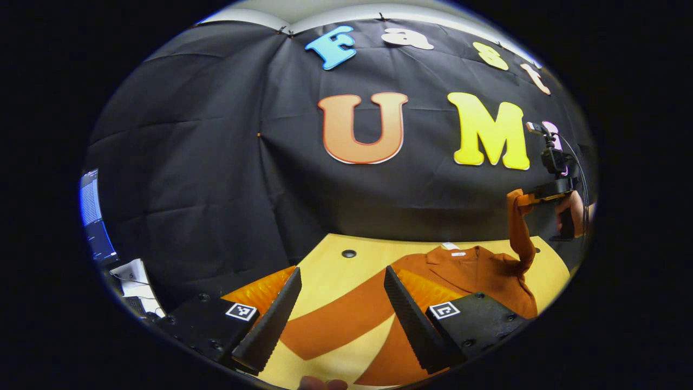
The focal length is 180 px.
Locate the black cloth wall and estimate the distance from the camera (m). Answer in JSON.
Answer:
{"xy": [216, 162], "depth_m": 0.488}

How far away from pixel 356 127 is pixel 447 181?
0.36 m

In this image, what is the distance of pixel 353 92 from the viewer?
512 mm

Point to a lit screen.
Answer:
(92,216)

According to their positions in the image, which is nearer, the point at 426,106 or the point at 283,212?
the point at 426,106

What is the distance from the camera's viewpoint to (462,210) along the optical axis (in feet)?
1.60

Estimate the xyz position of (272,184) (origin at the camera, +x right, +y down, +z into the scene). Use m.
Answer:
(-0.289, -0.063, 0.640)

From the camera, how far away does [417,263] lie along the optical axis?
1.460 ft

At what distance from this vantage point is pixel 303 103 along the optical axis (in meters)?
0.56

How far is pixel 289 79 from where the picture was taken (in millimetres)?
531

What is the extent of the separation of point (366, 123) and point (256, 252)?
2.283ft

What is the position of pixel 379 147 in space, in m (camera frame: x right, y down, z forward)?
(0.108, -0.183, 0.521)

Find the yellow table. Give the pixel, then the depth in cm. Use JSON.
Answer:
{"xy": [335, 268], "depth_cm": 47.2}

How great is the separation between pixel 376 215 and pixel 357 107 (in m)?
0.44

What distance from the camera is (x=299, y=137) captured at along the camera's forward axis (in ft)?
1.89

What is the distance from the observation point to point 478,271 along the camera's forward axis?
33.0 centimetres

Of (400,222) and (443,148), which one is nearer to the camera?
(443,148)

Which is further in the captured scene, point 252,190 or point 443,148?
point 252,190

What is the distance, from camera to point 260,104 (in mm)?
561

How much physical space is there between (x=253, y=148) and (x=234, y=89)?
1.038ft
